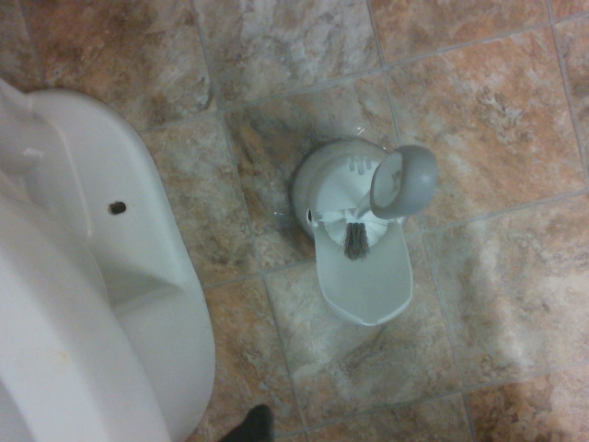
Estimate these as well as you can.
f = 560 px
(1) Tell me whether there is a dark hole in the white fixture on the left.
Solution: Yes, there is a small dark hole in the white fixture on the left.
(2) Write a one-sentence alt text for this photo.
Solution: A top-down view of a toilet brush in a white holder on a tiled floor, beside the base of a white toilet.
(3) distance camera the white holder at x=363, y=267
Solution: The camera depth at the white holder at x=363, y=267 is 54.3 centimeters.
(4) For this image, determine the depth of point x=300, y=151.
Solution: Point x=300, y=151 appears at a camera distance of 65.0 centimeters.
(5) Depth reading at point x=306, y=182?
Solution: In camera coordinates, point x=306, y=182 has a depth of 59.7 centimeters.
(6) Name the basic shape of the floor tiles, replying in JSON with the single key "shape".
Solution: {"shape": "square"}
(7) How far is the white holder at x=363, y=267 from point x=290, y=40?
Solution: Measured in 3D, the distance from the white holder at x=363, y=267 to point x=290, y=40 is 27.8 centimeters.
